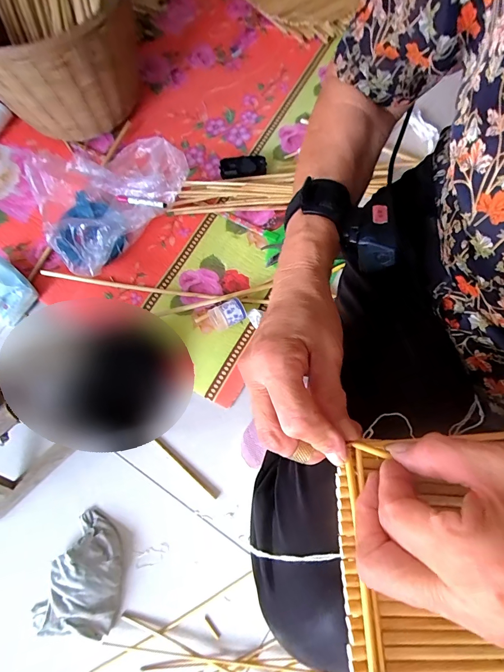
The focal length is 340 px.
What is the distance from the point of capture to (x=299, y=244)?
0.874ft

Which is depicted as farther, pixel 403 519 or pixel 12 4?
pixel 12 4

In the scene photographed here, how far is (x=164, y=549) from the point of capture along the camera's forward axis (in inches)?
25.10

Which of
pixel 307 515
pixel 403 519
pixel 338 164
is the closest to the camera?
pixel 403 519

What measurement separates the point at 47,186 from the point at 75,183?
0.177 ft

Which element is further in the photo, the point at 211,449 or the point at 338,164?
the point at 211,449

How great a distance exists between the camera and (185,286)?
2.511 ft

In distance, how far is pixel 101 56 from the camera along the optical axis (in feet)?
2.430

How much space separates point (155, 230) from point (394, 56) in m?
0.648

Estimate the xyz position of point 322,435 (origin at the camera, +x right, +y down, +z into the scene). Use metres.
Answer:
(0.041, 0.058, 0.200)

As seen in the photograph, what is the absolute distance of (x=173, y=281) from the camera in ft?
2.521

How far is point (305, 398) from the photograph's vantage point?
19.7 centimetres

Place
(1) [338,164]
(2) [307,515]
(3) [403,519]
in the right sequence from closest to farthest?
1. (3) [403,519]
2. (2) [307,515]
3. (1) [338,164]

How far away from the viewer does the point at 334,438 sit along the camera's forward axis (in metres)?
0.203

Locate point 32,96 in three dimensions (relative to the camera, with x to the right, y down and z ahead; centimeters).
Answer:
(-43.1, -47.2, 67.2)

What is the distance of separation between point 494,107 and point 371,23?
4.91 inches

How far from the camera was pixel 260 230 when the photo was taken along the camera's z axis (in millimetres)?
807

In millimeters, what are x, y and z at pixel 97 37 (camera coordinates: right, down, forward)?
(-315, -607, 695)

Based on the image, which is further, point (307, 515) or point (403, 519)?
point (307, 515)

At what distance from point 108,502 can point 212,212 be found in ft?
2.185

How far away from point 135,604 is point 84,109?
101.3 cm

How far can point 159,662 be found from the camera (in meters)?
0.592

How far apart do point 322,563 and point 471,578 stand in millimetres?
95
